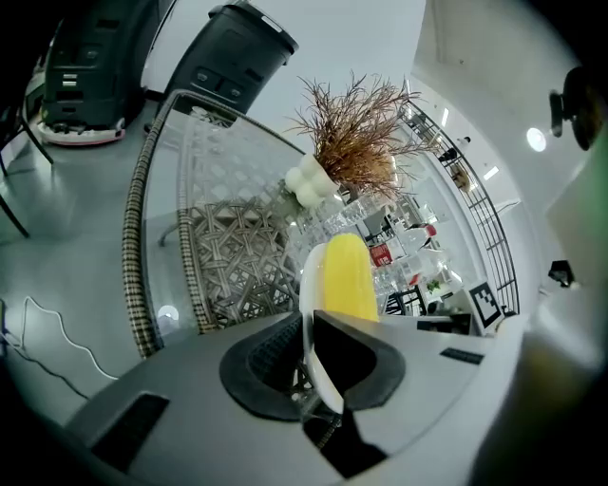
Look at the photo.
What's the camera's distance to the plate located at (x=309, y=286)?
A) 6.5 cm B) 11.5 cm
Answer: B
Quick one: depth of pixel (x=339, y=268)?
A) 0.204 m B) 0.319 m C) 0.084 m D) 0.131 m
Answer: D
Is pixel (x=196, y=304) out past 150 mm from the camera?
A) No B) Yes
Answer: A
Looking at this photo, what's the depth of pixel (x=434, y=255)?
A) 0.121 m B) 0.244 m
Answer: B
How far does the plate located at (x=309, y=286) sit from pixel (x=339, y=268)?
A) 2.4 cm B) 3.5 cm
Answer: B
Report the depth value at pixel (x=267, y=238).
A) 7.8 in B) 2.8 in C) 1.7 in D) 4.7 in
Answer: A
